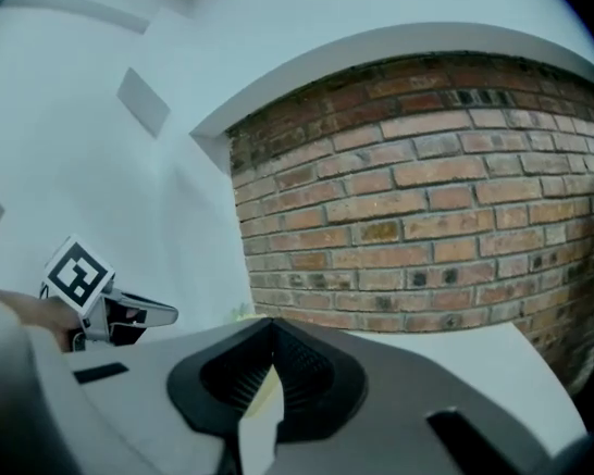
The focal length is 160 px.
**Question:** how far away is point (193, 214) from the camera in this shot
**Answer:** 40.8 cm

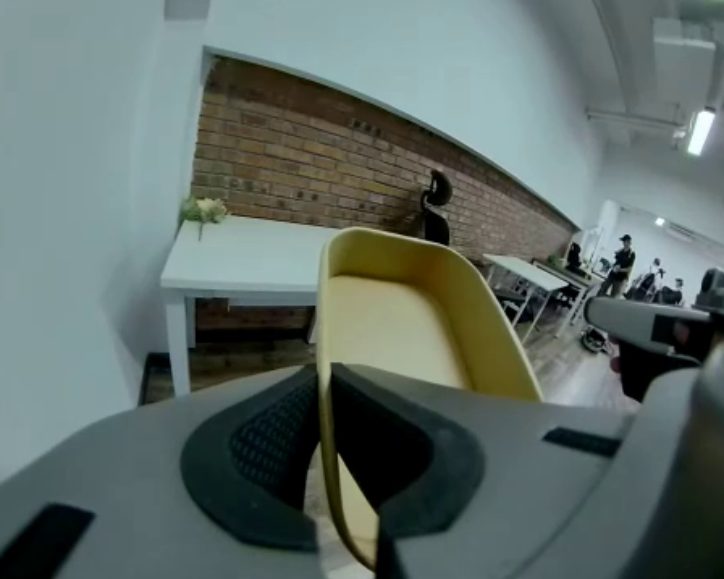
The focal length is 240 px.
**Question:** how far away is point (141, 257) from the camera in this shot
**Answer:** 68.2 cm

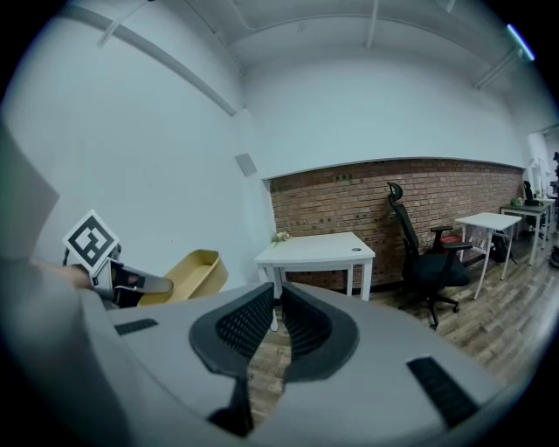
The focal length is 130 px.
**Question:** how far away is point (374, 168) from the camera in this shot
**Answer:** 109.7 cm

